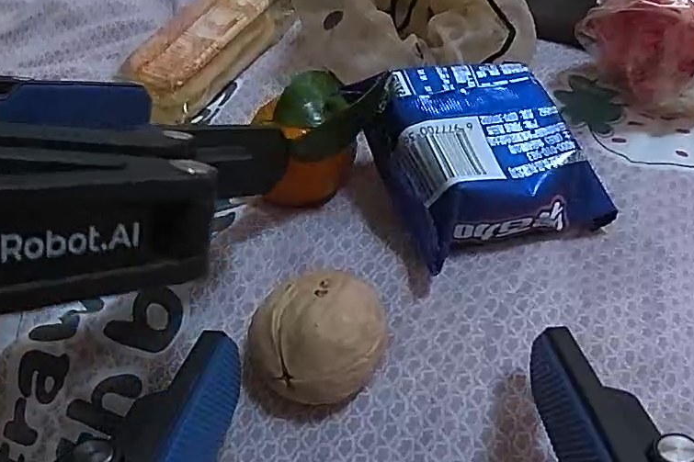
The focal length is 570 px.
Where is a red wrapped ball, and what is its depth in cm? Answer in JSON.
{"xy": [660, 41], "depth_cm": 16.7}
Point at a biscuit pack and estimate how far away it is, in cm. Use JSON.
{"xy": [205, 41], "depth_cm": 22.1}
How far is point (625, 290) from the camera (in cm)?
14.7
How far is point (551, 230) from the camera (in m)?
0.16
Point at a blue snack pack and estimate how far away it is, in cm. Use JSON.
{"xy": [486, 156], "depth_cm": 15.2}
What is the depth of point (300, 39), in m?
0.25
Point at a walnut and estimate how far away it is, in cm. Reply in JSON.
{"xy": [317, 335], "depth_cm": 11.9}
